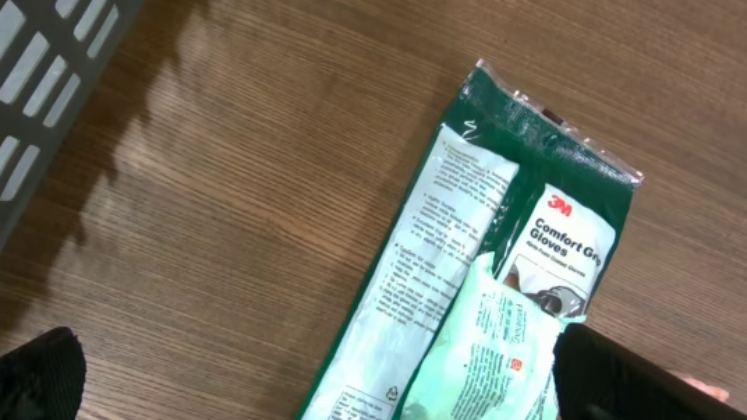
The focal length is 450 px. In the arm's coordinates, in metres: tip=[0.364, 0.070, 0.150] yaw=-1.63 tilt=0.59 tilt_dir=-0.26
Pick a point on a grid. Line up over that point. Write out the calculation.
Grid: at (4, 14)
Where the gripper would land: (279, 287)
Error right in the picture ≈ -0.089 m
Error up in the picture ≈ 0.090 m
Picture right, in the arm's axes = (cos(yaw), sin(yaw)) = (cos(-1.63), sin(-1.63)) = (-0.059, -0.998)
Picture up, in the arm's axes = (-sin(yaw), cos(yaw)) = (0.998, -0.059)
Move = error right · picture right + error up · picture up = -0.089 · (-0.059, -0.998) + 0.090 · (0.998, -0.059) = (0.095, 0.084) m
New position = tip + move = (0.364, 0.070) + (0.095, 0.084) = (0.459, 0.154) m
Distance to move = √(0.095² + 0.084²) = 0.127 m
Lined up before moving (within 0.02 m)? 0.127 ≥ 0.02, so no
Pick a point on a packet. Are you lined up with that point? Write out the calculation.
Packet: at (509, 163)
Where the gripper would land: (279, 287)
Error right in the picture ≈ 0.135 m
Error up in the picture ≈ 0.074 m
Picture right, in the arm's axes = (cos(yaw), sin(yaw)) = (cos(-1.63), sin(-1.63)) = (-0.059, -0.998)
Picture up, in the arm's axes = (-sin(yaw), cos(yaw)) = (0.998, -0.059)
Move = error right · picture right + error up · picture up = 0.135 · (-0.059, -0.998) + 0.074 · (0.998, -0.059) = (0.066, -0.139) m
New position = tip + move = (0.364, 0.070) + (0.066, -0.139) = (0.430, -0.069) m
Distance to move = √(0.066² + (-0.139)²) = 0.154 m
Lined up (within 0.02 m)? 0.154 ≥ 0.02, so no
